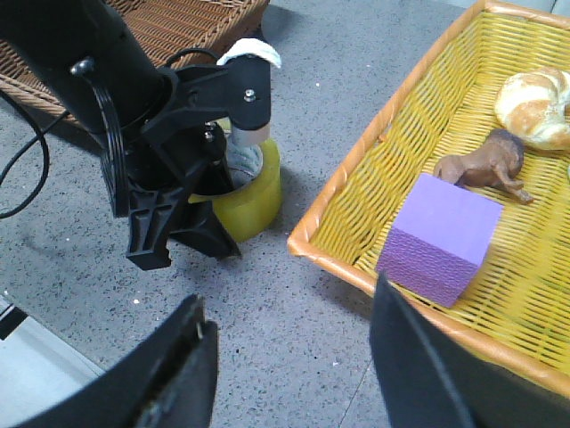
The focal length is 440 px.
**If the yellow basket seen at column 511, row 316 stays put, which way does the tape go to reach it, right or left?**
right

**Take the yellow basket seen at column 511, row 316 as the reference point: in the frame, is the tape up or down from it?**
up

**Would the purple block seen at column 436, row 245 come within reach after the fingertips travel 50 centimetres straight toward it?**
yep

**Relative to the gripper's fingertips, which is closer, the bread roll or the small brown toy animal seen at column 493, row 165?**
small brown toy animal

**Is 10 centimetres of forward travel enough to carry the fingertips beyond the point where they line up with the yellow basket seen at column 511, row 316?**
nope

